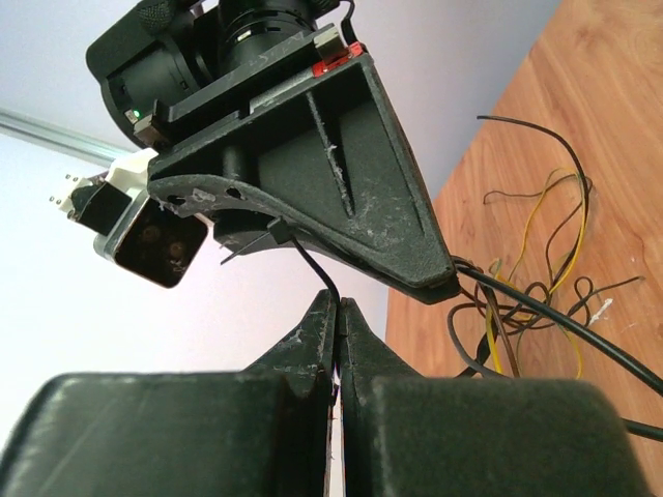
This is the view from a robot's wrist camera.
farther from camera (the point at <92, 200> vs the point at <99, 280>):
the point at <99, 280>
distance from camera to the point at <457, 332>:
45.4 cm
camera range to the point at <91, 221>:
18.9 cm
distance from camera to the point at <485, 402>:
3.2 cm
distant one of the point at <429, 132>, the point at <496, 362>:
the point at <429, 132>
